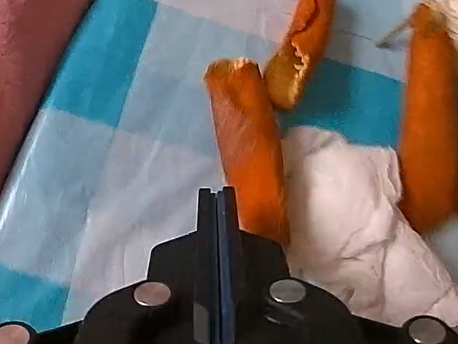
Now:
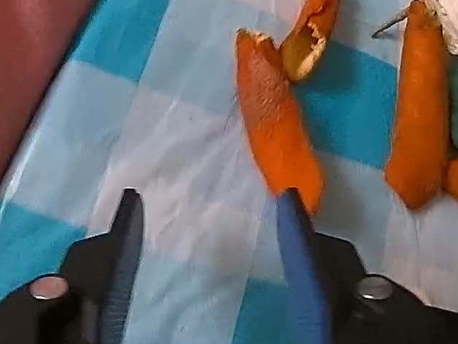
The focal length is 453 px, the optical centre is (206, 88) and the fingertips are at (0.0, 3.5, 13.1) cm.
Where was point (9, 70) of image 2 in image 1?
out of view
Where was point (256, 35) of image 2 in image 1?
[234, 62]
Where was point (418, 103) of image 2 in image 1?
[425, 119]
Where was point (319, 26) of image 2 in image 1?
[303, 45]
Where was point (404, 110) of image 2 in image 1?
[409, 128]
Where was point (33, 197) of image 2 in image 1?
[13, 257]
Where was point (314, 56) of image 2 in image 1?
[299, 79]
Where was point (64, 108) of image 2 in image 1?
[40, 161]
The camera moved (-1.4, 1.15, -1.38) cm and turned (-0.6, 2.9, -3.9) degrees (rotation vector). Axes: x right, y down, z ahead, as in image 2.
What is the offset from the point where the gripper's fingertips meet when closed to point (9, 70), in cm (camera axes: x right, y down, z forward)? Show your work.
Match in image 1: out of view, so can't triangulate
Depth ≈ 14.2 cm
Right of the camera ≈ -6.6 cm
Down from the camera ≈ -0.6 cm
Offset = (right, down, depth) - fingertips = (-6.6, -0.6, 14.2) - (0.0, 3.5, 13.1) = (-6.6, -4.1, 1.1) cm
Between the fingers? no
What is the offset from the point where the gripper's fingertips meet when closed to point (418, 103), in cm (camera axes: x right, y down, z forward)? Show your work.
Match in image 1: (425, 119)
Lens distortion: too large to triangulate
Depth ≈ 16.9 cm
Right of the camera ≈ 8.5 cm
Down from the camera ≈ 0.6 cm
Offset = (right, down, depth) - fingertips = (8.5, 0.6, 16.9) - (0.0, 3.5, 13.1) = (8.5, -2.9, 3.8) cm
Between the fingers? no
